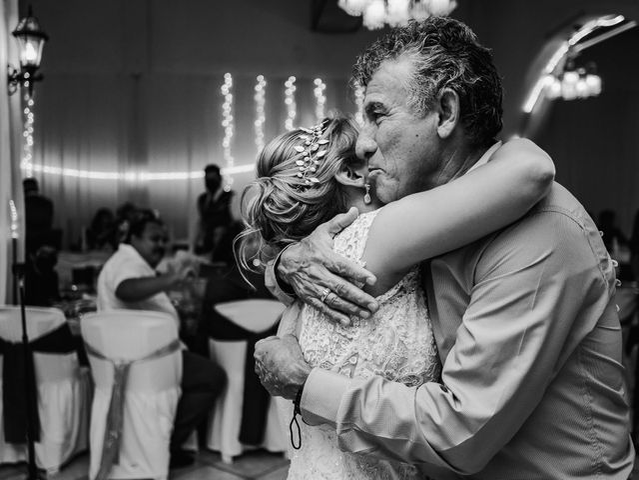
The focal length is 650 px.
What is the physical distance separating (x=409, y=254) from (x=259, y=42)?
10.0 metres

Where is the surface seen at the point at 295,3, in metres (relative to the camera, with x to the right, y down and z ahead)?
(-0.39, -3.81, 10.53)

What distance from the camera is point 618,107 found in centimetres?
1153

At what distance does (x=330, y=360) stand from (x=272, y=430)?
274 centimetres

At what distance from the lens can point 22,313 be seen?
320cm

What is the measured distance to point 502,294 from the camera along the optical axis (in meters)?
1.05

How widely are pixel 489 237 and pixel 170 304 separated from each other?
3.09 metres

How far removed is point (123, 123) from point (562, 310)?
10.3 metres

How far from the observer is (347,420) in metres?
1.10

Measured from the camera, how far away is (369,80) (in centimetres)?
126

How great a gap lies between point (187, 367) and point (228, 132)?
25.0 ft

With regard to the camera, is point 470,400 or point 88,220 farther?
point 88,220

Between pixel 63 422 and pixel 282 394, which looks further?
pixel 63 422

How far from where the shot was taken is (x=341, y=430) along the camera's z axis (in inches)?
43.6

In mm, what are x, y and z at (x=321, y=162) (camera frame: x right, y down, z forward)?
(5, -164, 1386)

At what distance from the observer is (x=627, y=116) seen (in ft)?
37.6

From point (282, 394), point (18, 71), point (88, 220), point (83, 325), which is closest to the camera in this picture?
point (282, 394)

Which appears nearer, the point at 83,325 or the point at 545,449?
the point at 545,449

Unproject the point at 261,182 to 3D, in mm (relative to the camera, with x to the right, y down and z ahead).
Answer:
(-128, -126, 1436)

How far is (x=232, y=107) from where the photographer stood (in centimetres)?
1073

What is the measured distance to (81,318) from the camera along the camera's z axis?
3.38 metres

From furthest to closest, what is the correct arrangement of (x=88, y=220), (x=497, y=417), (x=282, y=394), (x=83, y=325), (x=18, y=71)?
(x=88, y=220) > (x=18, y=71) > (x=83, y=325) > (x=282, y=394) > (x=497, y=417)

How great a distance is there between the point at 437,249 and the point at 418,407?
260 millimetres
